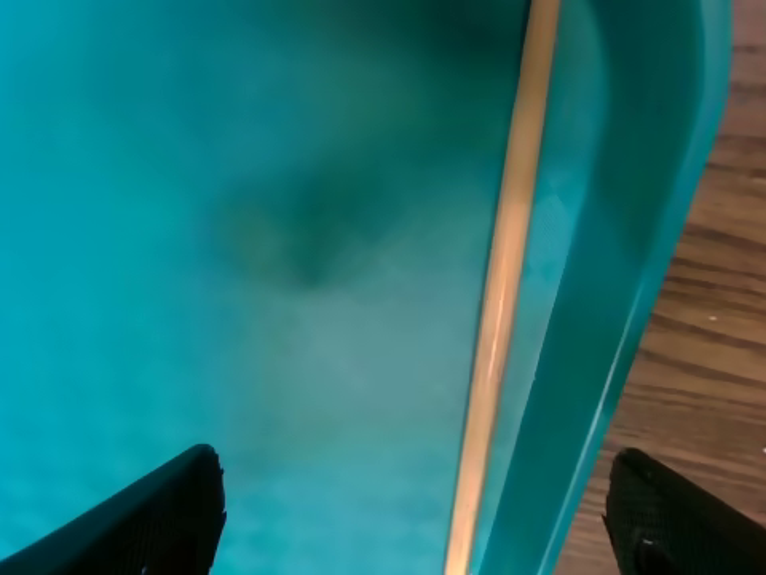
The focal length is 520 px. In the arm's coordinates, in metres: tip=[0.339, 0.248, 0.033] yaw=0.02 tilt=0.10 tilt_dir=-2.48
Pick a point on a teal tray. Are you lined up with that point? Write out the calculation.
Teal tray: pixel (203, 166)
Where the gripper would land: (424, 364)
Error right in the image ≈ -0.046 m
Error up in the image ≈ 0.047 m
Image right, in the arm's axes = (cos(yaw), sin(yaw)) = (cos(0.02), sin(0.02)) = (1.000, 0.020)
Image up, in the arm's axes = (-sin(yaw), cos(yaw)) = (-0.020, 1.000)
Move = error right × image right + error up × image up = -0.046 × (1.000, 0.020) + 0.047 × (-0.020, 1.000) = (-0.047, 0.046) m
Target = tip + move = (0.339, 0.248) + (-0.047, 0.046) = (0.292, 0.294) m
Distance to move = √((-0.047)² + 0.046²) = 0.066 m
Lined up (within 0.02 m)? 0.066 ≥ 0.02, so no
